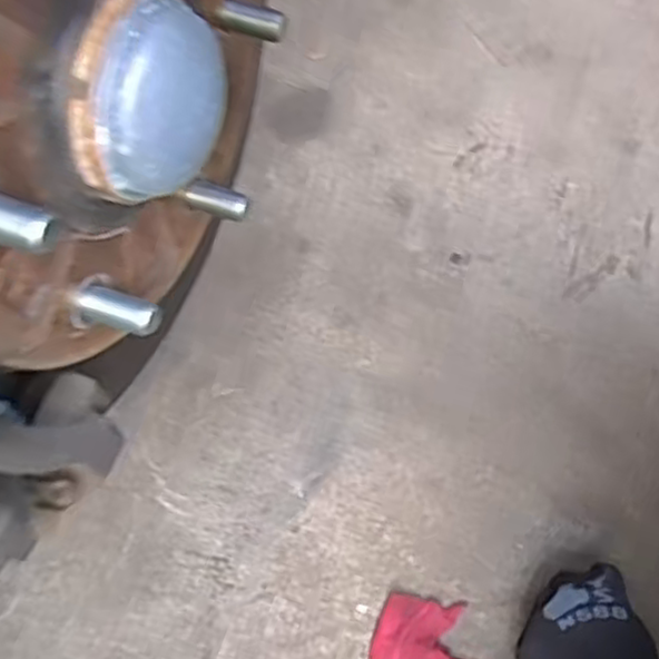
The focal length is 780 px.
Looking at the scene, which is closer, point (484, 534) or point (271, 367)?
point (484, 534)

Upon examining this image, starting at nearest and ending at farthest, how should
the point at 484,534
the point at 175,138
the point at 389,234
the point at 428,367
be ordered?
the point at 175,138, the point at 484,534, the point at 428,367, the point at 389,234

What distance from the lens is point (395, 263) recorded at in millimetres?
703

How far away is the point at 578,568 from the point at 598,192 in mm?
353

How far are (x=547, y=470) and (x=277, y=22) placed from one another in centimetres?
43.3

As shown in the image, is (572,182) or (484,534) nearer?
(484,534)

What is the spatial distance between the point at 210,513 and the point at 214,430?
67 millimetres

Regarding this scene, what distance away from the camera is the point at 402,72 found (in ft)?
2.61

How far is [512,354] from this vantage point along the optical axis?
2.146ft

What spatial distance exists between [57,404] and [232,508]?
34.8cm

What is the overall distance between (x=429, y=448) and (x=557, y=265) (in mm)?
210

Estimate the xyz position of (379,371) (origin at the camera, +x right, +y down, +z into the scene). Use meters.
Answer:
(0.043, 0.035, 0.655)

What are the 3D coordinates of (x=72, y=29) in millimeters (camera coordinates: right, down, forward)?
(-71, -85, 229)

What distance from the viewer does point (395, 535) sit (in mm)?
592

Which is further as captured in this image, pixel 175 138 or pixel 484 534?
pixel 484 534

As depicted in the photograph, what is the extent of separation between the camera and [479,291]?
0.69m

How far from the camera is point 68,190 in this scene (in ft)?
0.81

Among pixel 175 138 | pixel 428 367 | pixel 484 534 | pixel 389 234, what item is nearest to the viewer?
pixel 175 138

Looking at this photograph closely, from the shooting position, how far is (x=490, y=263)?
69.8 cm

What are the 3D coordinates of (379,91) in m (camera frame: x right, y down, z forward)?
(0.052, -0.240, 0.785)

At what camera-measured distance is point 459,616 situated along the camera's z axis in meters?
0.56

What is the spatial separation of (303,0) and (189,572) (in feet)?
1.95

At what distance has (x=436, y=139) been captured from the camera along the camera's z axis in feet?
2.50
